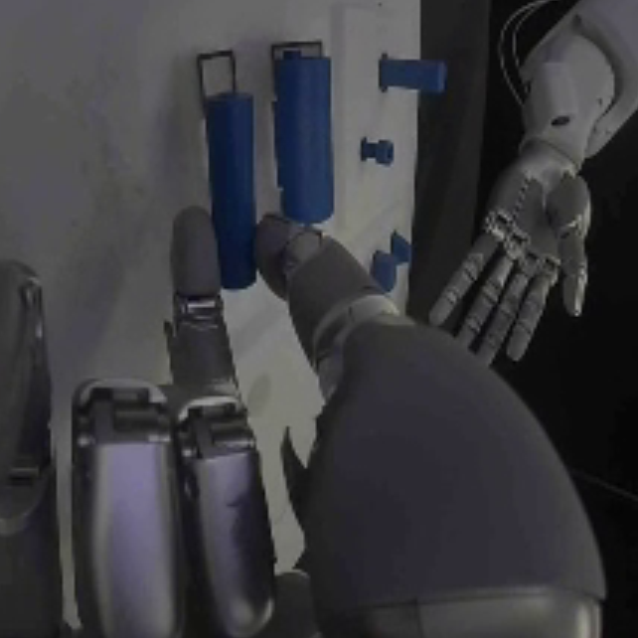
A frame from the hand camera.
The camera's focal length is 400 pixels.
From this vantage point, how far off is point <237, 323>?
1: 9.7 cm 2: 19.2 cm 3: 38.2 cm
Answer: 2
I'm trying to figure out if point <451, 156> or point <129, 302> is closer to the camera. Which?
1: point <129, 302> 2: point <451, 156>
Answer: 1
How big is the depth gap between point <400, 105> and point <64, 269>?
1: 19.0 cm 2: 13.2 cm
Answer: 1
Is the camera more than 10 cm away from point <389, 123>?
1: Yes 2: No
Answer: 1
